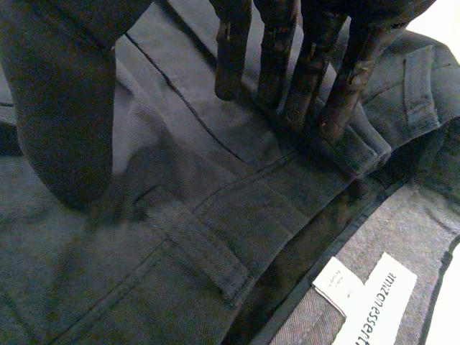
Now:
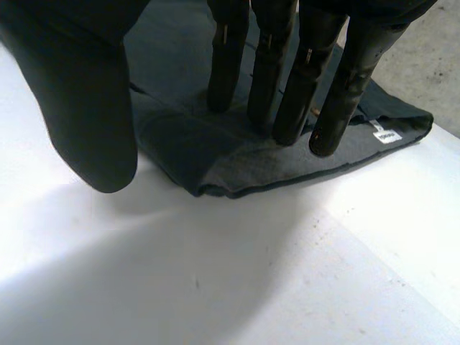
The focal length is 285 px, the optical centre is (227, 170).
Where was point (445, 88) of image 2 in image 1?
out of view
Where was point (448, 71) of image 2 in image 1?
out of view
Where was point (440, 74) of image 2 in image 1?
out of view
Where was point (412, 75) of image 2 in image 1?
out of view
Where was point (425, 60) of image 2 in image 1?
out of view
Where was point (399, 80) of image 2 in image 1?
out of view
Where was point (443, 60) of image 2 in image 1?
out of view
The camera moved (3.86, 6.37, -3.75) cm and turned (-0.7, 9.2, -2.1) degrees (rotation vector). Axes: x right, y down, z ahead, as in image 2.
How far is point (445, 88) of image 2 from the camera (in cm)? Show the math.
Match in image 1: out of view, so can't triangulate
Depth ≈ 54.4 cm
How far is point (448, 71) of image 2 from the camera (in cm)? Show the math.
Match in image 1: out of view, so can't triangulate
Depth ≈ 53.6 cm
